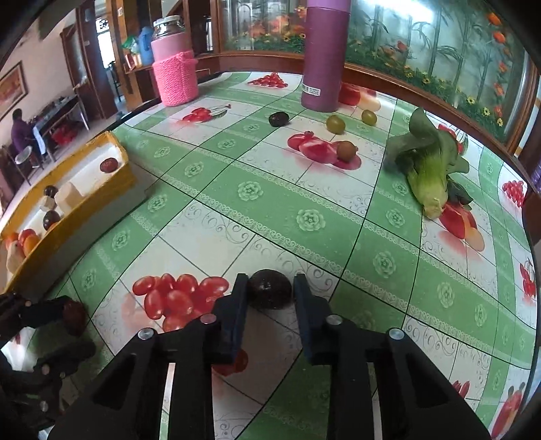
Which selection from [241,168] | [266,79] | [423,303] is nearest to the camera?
[423,303]

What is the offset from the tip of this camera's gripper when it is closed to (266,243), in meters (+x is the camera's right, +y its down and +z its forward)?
(-0.003, -0.024, 0.018)

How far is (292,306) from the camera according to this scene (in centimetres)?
12.1

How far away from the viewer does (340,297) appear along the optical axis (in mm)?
123

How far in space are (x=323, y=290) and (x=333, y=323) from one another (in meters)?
0.05

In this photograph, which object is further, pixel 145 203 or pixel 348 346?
pixel 145 203

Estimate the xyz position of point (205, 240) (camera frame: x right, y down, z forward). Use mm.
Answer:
(-47, 11, 148)

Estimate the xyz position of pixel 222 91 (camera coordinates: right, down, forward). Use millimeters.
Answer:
(-93, -269, 348)

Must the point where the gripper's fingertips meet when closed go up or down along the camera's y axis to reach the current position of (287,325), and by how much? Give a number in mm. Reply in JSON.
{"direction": "down", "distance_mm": 23}

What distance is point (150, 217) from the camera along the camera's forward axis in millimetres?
161

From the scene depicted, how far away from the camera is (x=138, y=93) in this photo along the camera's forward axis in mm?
1400

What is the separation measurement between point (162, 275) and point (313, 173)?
0.16 m

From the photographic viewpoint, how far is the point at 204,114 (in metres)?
0.28

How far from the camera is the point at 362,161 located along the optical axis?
0.21 metres

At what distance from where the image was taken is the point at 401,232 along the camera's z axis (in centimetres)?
15.3

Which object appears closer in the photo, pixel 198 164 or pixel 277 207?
pixel 277 207

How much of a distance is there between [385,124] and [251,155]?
9.45 inches

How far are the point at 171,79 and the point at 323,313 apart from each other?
39.9cm

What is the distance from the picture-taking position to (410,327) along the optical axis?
10.7 centimetres

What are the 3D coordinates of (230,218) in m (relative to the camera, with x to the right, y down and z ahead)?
(-0.030, -0.005, 0.160)

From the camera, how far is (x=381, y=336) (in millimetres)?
65

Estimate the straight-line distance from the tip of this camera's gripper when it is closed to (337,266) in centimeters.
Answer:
4.7

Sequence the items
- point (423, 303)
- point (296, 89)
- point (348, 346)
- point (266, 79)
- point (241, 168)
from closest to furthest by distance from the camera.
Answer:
point (348, 346) → point (423, 303) → point (241, 168) → point (296, 89) → point (266, 79)

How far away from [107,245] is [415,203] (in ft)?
0.97

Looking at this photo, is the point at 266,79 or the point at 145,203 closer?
the point at 145,203

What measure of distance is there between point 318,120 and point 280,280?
0.797 ft

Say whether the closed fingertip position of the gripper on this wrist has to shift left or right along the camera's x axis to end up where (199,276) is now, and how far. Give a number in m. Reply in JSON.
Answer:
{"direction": "left", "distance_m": 0.048}
